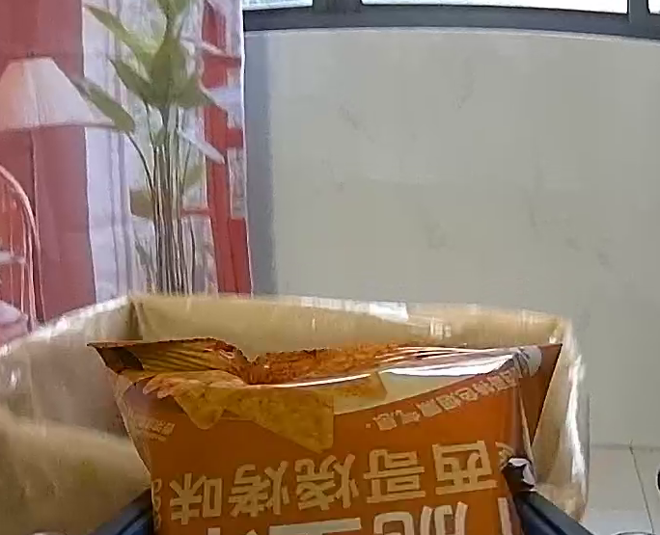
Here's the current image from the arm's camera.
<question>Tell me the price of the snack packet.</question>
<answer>can't tell from the photo</answer>
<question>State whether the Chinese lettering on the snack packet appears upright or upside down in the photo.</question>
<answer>upside down</answer>
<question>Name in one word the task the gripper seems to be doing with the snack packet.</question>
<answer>holding</answer>
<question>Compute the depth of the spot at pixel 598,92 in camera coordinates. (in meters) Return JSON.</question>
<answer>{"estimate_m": 1.50}</answer>
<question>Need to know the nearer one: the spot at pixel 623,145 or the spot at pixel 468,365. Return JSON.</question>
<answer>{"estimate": "spot at pixel 468,365"}</answer>
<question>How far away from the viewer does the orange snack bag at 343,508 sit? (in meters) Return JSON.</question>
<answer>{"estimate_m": 0.11}</answer>
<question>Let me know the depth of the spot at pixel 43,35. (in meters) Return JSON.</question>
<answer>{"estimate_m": 1.14}</answer>
